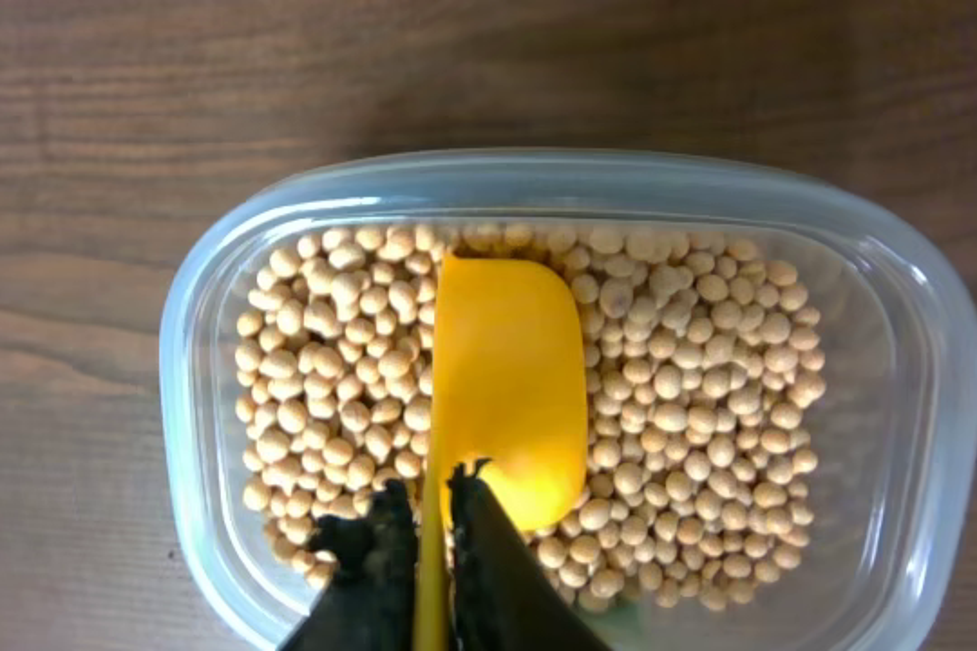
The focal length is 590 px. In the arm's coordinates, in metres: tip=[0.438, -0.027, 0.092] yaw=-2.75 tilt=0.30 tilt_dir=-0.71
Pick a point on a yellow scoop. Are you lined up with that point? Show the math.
Yellow scoop: at (511, 409)
Where the gripper would land: (440, 441)
Offset right in the image ~ 0.016 m
Offset up in the image ~ 0.015 m
Image right, in the arm's axes = (cos(yaw), sin(yaw)) = (cos(-2.75), sin(-2.75)) = (-0.924, -0.382)
Image up, in the arm's axes = (-sin(yaw), cos(yaw)) = (0.382, -0.924)
Move = offset right * image right + offset up * image up = 0.016 * (-0.924, -0.382) + 0.015 * (0.382, -0.924) = (-0.009, -0.020) m
New position = tip + move = (0.438, -0.027) + (-0.009, -0.020) = (0.429, -0.047) m
Length of the move = sqrt((-0.009)**2 + (-0.020)**2) = 0.022 m
Lined up (within 0.02 m)? 0.022 >= 0.02, so no
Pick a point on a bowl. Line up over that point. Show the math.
Bowl: at (896, 418)
Where the gripper would land: (440, 441)
Offset right in the image ~ 0.091 m
Offset up in the image ~ 0.012 m
Image right, in the arm's axes = (cos(yaw), sin(yaw)) = (cos(-2.75), sin(-2.75)) = (-0.924, -0.382)
Image up, in the arm's axes = (-sin(yaw), cos(yaw)) = (0.382, -0.924)
Move = offset right * image right + offset up * image up = 0.091 * (-0.924, -0.382) + 0.012 * (0.382, -0.924) = (-0.080, -0.046) m
New position = tip + move = (0.438, -0.027) + (-0.080, -0.046) = (0.358, -0.073) m
Length of the move = sqrt((-0.080)**2 + (-0.046)**2) = 0.092 m
Lined up before the move (within 0.02 m)? 0.092 >= 0.02, so no
